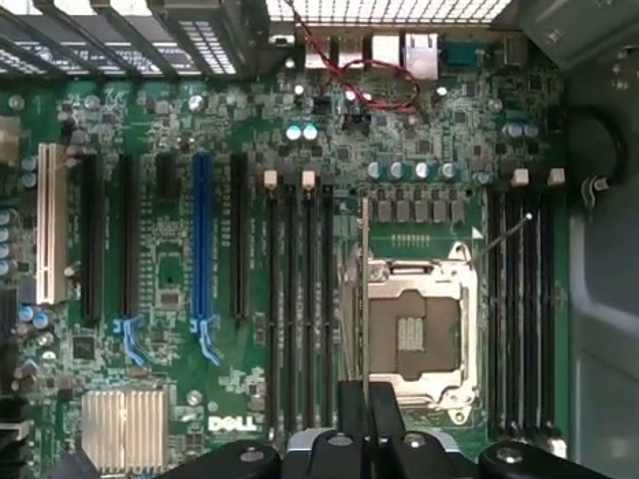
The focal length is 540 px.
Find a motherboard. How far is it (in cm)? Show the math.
Location: (219, 248)
Opposite edges: (5, 291), (565, 242)
Span in the image = sqrt((565 - 5)^2 + (291 - 242)^2) = 562 px
True span: about 32.0 cm
Distance = focal length * true span / span in the image = 540 * 32.0 / 562 = 30.7 cm
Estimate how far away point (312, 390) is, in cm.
30.1
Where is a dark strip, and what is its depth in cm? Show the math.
Location: (88, 170)
Opposite edges: (90, 155), (94, 322)
Span in the image = sqrt((94 - 90)^2 + (322 - 155)^2) = 167 px
True span: about 9.2 cm
Distance = focal length * true span / span in the image = 540 * 9.2 / 167 = 29.7 cm
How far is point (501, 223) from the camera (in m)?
0.309
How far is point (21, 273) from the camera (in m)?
0.301
